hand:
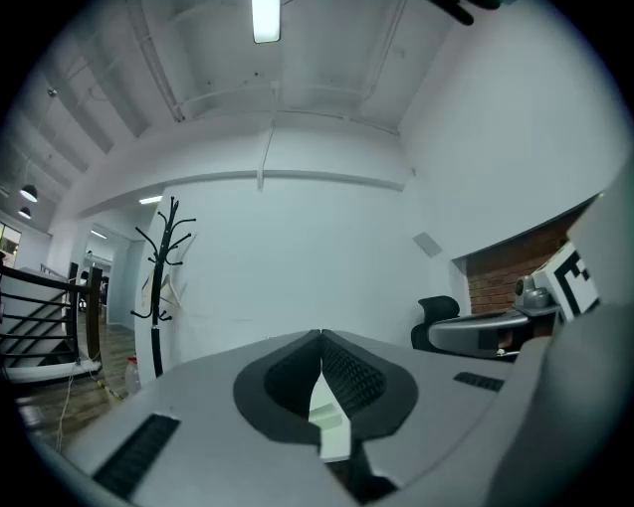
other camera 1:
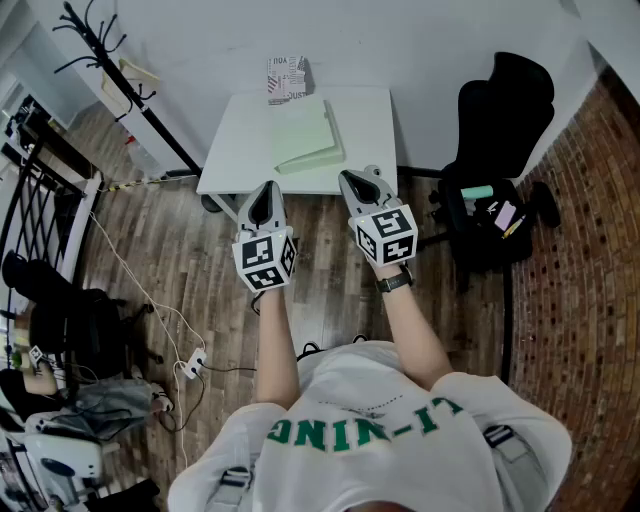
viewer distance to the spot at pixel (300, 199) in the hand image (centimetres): 111.9
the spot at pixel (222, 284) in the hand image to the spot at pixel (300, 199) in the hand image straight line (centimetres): 82.4
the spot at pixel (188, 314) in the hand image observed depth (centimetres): 79.0
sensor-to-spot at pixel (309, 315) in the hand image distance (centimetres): 88.3
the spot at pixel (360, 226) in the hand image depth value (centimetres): 110.1
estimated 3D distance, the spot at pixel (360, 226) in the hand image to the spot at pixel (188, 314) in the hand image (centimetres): 137.6
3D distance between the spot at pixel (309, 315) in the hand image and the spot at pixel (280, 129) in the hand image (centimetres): 175.2
